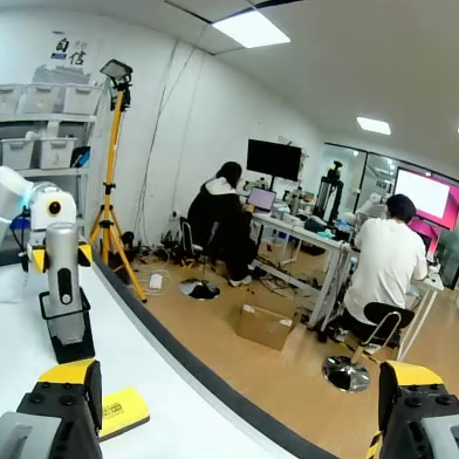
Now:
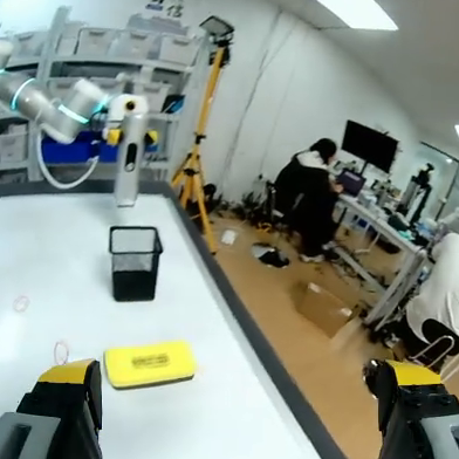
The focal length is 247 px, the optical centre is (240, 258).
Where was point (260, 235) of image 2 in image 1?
[185, 272]
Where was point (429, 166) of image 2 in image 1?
[336, 164]
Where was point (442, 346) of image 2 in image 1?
[390, 322]
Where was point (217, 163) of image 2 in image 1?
[130, 209]
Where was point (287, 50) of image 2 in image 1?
[184, 83]
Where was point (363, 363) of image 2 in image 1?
[321, 364]
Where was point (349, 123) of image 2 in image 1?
[250, 142]
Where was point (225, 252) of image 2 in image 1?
[155, 297]
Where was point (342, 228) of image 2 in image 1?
[263, 245]
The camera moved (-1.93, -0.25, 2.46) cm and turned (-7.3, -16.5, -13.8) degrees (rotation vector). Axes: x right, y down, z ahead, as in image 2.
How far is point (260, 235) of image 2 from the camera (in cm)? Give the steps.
In image 1: (185, 272)
Lens distortion: small
With the camera's turn undone = (185, 272) rotated by (7.3, 16.5, 13.8) degrees = (258, 236)
Parallax in x = 258 − 260 = -2 px, too small to triangulate
Estimated depth ≈ 254.7 cm
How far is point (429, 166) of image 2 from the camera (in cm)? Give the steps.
In image 1: (336, 164)
Lens distortion: too large to triangulate
Estimated depth ≈ 300.4 cm
